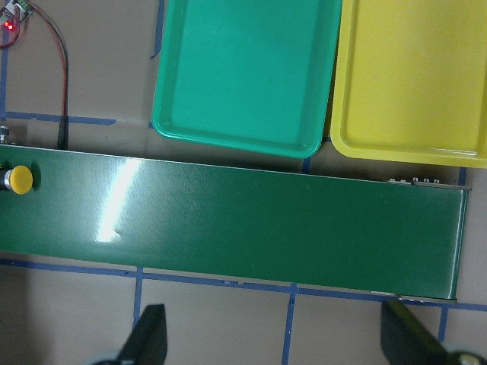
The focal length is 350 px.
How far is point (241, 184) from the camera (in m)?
0.48
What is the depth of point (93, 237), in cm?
49.0
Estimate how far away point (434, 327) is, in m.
0.55
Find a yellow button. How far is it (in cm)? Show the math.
Position in the image: (20, 175)
Opposite edges: (20, 166), (20, 194)
Size in the image = 194 − 166 = 28 px
Physical size ≈ 3.8 cm
Distance from the camera = focal length × physical size ÷ size in the image = 350 × 3.8 ÷ 28 = 47.5 cm
